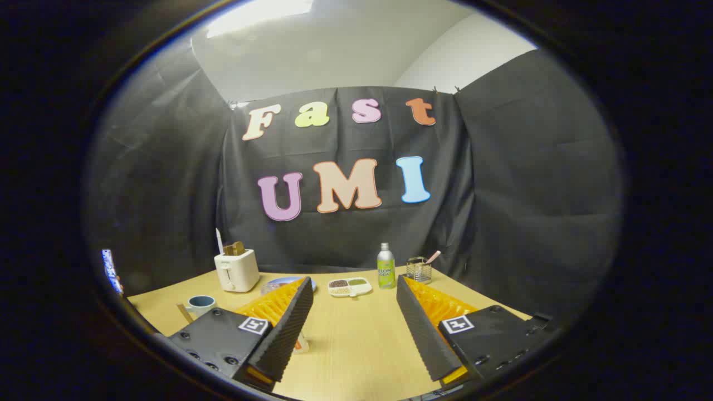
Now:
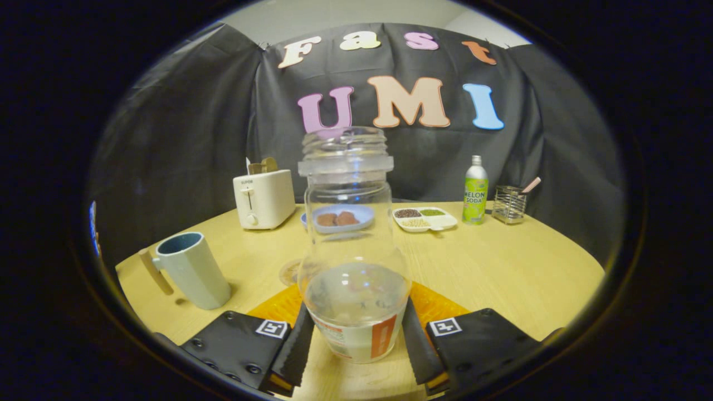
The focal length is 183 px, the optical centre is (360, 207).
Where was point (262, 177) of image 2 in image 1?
[235, 259]
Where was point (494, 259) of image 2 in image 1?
[388, 315]
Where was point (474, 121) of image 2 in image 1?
[403, 197]
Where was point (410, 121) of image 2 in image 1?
[347, 205]
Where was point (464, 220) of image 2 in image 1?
[379, 286]
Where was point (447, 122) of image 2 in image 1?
[378, 202]
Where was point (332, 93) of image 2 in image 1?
[285, 178]
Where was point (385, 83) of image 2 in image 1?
[327, 169]
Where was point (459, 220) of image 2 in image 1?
[375, 286]
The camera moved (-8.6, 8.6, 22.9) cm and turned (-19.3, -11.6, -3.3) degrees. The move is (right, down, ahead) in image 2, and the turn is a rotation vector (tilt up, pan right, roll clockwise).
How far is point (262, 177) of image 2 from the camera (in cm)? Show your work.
In image 1: (235, 259)
Lens distortion: too large to triangulate
Estimated depth ≈ 41.7 cm
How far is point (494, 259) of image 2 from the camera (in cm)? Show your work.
In image 1: (388, 315)
Lens distortion: too large to triangulate
Estimated depth ≈ 24.6 cm
